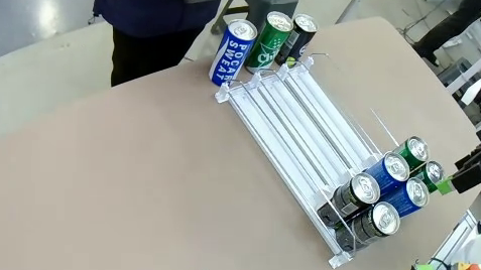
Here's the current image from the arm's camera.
[request] What's the camera depth reading for the blue can at pixel (240, 33)?
A: 8.2 inches
B: 13.7 inches
C: 22.8 inches
[reply] C: 22.8 inches
[request] Any idea how wide the blue can at pixel (240, 33) is?
A: 0.7 inches
B: 1.2 inches
C: 2.0 inches
[reply] C: 2.0 inches
